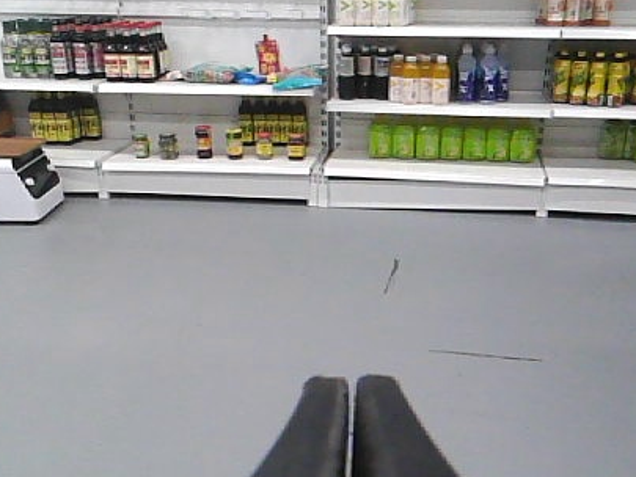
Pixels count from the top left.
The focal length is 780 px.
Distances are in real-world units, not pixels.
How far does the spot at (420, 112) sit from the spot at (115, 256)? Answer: I'd say 1.273 m.
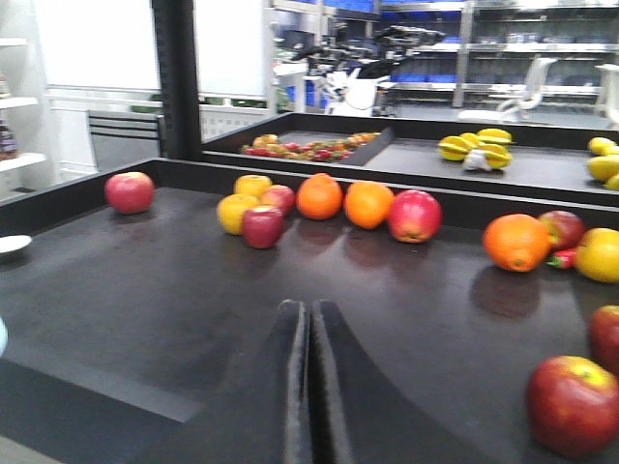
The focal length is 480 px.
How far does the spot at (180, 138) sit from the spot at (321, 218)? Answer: I'd say 0.463 m.
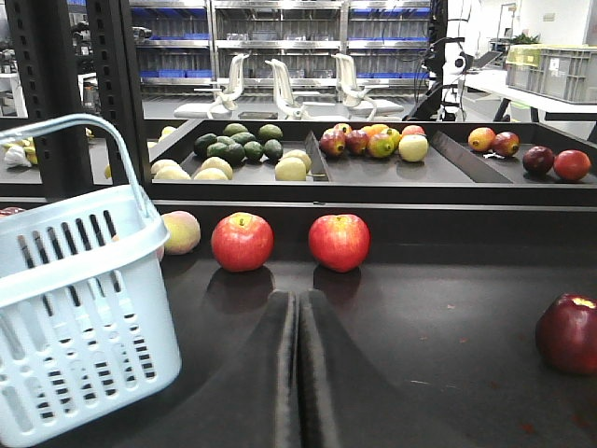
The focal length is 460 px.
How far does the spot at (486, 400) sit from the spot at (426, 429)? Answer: I'd say 0.478 m.
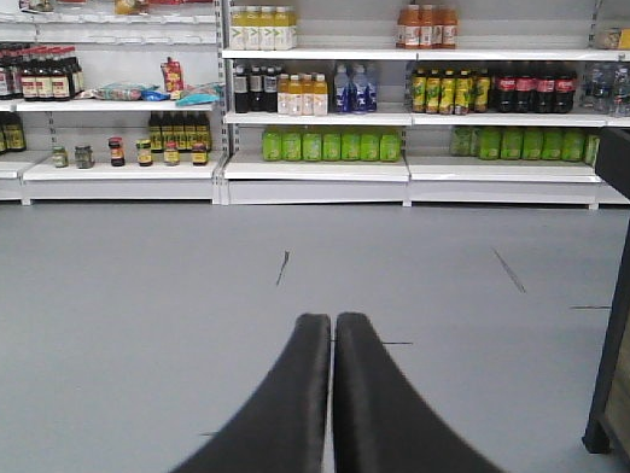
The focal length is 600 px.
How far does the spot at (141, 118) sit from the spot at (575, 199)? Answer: I'd say 2.184 m.
